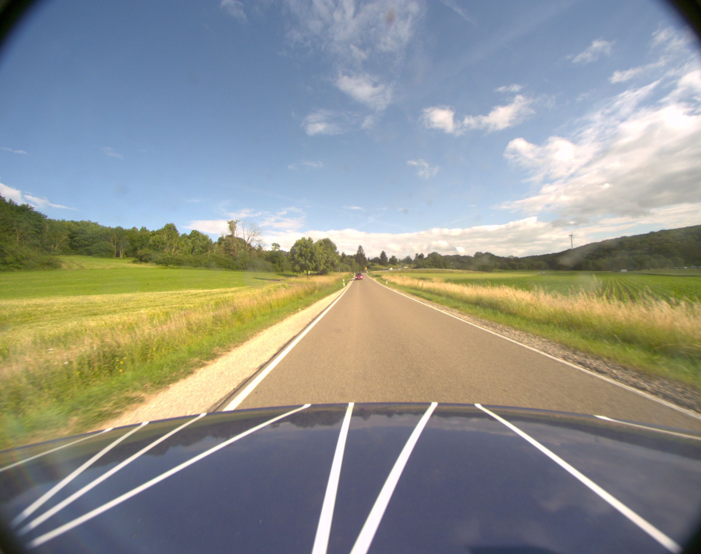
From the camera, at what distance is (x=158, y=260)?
2800 inches

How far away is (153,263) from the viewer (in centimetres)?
7105

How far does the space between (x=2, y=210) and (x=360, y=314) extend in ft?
273

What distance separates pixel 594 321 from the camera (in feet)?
20.9

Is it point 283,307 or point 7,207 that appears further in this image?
point 7,207

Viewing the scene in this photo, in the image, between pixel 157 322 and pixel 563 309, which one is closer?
pixel 563 309

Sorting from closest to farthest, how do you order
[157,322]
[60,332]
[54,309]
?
1. [60,332]
2. [157,322]
3. [54,309]

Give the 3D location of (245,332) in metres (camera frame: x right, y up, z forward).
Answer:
(-3.38, -1.67, 7.84)

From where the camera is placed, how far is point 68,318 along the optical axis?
45.5 feet

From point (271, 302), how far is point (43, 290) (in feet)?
122

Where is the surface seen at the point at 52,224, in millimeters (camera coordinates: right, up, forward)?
(-70647, 13035, 58154)

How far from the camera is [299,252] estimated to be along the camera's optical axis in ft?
182

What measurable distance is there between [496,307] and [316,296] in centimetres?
1378

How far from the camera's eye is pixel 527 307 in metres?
9.37

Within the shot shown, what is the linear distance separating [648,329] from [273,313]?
42.9 feet

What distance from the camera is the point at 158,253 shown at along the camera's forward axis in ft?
252

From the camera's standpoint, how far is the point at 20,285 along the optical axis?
34590mm

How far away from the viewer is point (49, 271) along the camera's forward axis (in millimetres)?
49246

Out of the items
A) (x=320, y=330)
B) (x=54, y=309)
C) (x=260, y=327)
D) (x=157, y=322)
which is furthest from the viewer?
(x=54, y=309)

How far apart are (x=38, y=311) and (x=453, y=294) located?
26661 millimetres

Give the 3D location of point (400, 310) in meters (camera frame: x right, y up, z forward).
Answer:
(2.28, -1.46, 11.60)

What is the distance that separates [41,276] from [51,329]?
53504 mm

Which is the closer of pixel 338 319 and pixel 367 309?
pixel 338 319
